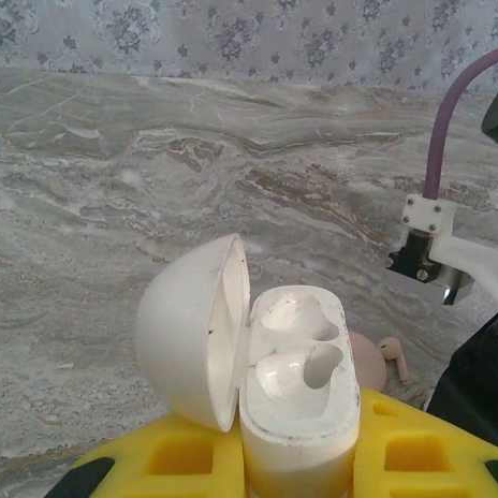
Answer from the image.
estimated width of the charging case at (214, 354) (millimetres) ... 44
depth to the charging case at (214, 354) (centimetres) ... 6
